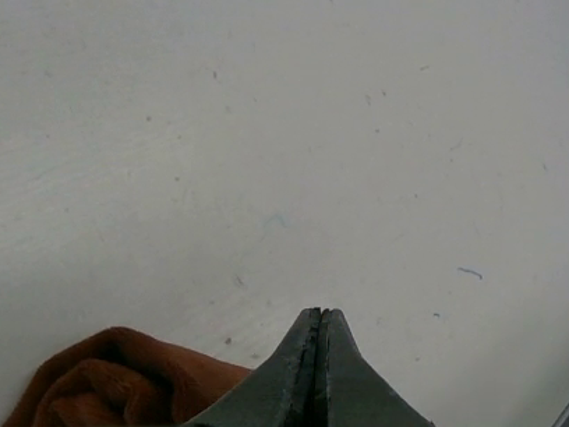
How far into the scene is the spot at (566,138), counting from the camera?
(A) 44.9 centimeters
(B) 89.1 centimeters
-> A
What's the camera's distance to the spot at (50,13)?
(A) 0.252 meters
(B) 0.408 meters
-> A
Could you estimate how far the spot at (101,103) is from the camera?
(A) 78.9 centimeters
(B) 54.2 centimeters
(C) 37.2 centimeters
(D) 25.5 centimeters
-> D
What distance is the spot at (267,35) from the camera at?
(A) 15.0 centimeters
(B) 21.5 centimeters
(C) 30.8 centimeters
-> C
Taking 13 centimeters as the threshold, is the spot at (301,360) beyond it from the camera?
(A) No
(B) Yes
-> A
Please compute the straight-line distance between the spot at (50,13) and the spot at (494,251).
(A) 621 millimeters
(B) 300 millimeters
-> B
